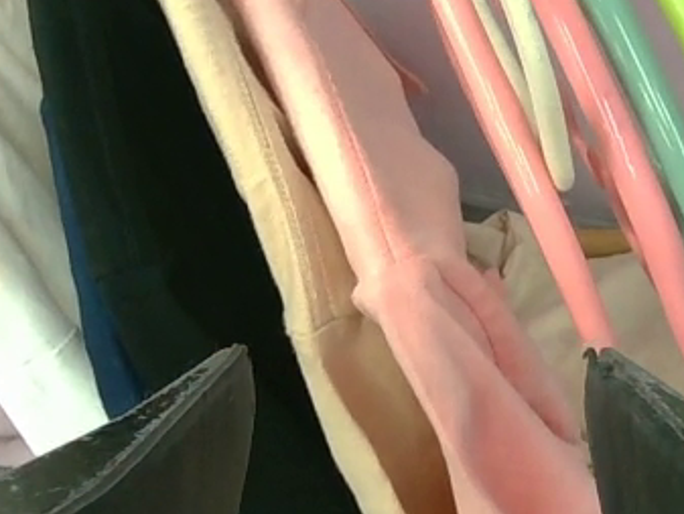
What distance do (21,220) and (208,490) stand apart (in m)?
0.229

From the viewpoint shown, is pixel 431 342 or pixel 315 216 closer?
pixel 431 342

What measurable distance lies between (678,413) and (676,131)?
0.124 metres

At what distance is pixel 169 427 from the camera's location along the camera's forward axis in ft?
0.349

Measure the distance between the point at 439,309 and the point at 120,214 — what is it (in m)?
0.108

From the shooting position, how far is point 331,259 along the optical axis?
0.788 feet

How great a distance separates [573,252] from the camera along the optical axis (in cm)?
22.5

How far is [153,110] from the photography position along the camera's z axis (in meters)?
0.287

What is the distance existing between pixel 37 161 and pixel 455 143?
18.13 inches

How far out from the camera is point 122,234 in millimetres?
258

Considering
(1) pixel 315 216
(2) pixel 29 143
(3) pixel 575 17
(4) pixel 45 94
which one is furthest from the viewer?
(2) pixel 29 143

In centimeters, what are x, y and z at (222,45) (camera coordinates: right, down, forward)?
(-3.6, -6.5, 25.1)

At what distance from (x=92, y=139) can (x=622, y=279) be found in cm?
46.3

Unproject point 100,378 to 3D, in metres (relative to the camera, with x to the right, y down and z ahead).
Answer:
(-0.080, 0.041, 0.274)

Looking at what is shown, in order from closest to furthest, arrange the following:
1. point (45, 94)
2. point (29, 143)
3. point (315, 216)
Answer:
point (315, 216)
point (45, 94)
point (29, 143)

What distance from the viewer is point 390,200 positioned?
0.230 meters

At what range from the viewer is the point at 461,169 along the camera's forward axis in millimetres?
757

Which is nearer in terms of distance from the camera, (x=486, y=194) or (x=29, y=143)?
(x=29, y=143)

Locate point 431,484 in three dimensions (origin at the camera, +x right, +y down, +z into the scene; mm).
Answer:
(30, 75, 259)

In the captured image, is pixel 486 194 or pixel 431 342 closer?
pixel 431 342

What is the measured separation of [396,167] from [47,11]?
0.130 meters

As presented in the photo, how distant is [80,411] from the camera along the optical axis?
325 mm

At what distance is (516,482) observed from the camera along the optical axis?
0.233 meters
